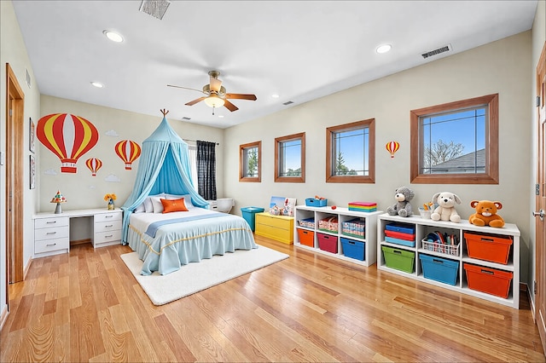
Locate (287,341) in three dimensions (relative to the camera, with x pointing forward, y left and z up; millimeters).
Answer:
(1841, -106, -1208)

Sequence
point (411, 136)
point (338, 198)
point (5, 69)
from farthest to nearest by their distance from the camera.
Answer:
1. point (338, 198)
2. point (411, 136)
3. point (5, 69)

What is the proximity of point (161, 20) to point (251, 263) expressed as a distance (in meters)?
3.00

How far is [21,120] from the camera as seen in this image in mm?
2805

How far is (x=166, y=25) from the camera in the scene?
239cm

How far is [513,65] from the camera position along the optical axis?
8.48 ft

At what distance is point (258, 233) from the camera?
518 cm

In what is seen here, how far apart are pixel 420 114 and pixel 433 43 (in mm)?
851

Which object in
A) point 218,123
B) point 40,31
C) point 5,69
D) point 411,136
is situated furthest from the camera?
point 218,123

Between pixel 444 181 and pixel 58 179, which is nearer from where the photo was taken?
pixel 444 181

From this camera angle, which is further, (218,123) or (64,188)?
(218,123)

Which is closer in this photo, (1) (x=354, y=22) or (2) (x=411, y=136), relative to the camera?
(1) (x=354, y=22)

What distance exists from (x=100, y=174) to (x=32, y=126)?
149cm

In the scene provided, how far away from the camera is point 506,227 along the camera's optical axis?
241 centimetres

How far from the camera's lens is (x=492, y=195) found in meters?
2.71

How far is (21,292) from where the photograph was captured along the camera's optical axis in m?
2.55

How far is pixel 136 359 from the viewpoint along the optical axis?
5.40 ft

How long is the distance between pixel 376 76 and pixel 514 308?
309 centimetres

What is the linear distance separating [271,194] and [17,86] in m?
4.13

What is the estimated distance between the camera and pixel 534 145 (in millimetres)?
2264

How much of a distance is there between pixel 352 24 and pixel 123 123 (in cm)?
473

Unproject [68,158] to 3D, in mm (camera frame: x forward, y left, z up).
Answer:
(4285, 3593, 413)

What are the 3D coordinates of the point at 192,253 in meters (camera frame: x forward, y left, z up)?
(3.42, 1.13, -1.01)
